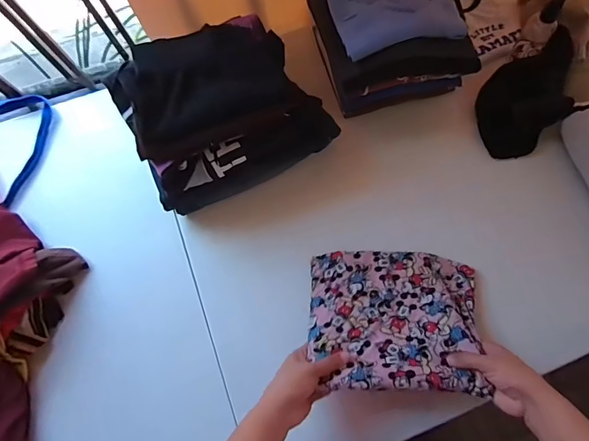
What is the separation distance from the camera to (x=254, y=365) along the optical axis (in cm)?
80.7

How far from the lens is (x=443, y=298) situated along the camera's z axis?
0.559m

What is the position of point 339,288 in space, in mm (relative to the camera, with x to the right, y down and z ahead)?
(72, 105, 596)

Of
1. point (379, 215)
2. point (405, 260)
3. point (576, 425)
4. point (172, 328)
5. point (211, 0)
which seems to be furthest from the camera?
point (379, 215)

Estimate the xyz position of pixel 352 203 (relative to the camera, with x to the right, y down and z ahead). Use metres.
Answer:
(0.136, -0.040, 0.877)

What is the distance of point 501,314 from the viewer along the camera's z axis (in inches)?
30.12

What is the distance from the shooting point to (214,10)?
69.5cm

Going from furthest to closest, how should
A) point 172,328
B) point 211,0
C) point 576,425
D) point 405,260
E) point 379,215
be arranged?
1. point 379,215
2. point 172,328
3. point 211,0
4. point 405,260
5. point 576,425

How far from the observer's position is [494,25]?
29.19 inches

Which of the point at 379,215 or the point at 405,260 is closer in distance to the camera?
the point at 405,260

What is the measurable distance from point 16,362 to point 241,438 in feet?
1.267

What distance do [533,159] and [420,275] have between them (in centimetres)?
32.1

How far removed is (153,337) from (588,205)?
0.799 metres

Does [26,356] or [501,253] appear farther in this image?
[501,253]

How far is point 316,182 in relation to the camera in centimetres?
86.6

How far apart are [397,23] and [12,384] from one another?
77.8 centimetres

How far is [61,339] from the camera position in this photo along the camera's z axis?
656mm

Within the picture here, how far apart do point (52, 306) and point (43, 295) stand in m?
0.026

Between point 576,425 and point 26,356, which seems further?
point 26,356

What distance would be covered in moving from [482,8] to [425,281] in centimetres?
60.4

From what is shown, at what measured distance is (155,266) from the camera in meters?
0.726

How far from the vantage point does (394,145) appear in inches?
32.23

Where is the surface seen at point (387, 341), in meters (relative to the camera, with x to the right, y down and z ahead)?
(0.133, 0.170, 0.541)
